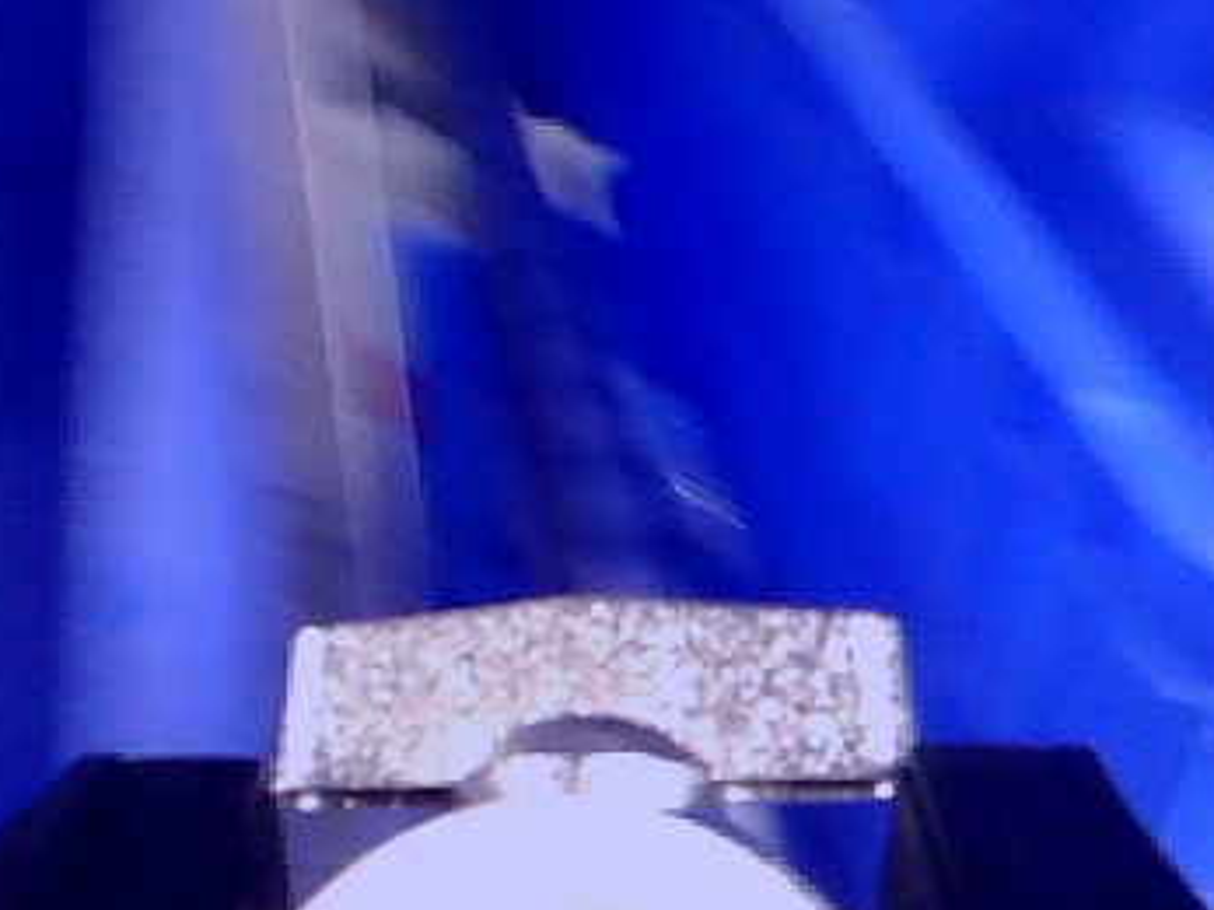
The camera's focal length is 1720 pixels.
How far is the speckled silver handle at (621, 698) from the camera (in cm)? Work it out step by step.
Physical size: about 4.2 cm
Edges: (286, 707), (912, 692)
Size in the image = sqrt((912 - 286)^2 + (707 - 692)^2) = 626 px
Depth = focal length * physical size / size in the image = 1720 * 4.2 / 626 = 11.5 cm
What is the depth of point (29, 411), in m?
0.503
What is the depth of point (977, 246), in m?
0.307
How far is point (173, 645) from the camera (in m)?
0.204
